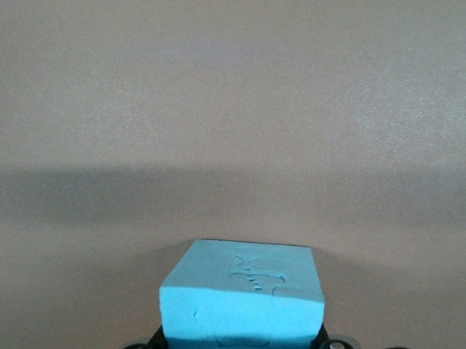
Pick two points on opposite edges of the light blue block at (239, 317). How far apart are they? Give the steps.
Actual size ≈ 5.9 cm
Endpoints: (162, 317), (323, 319)
Size in the image = sqrt((323 - 162)^2 + (319 - 317)^2) = 161 px
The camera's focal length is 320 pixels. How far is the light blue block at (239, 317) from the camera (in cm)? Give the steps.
Depth = focal length * actual size / size in the image = 320 * 5.9 / 161 = 11.7 cm
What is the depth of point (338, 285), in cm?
17.7
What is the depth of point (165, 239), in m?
0.174
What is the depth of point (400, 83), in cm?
16.0
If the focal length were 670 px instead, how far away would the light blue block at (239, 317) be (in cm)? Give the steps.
Depth = focal length * actual size / size in the image = 670 * 5.9 / 161 = 24.6 cm
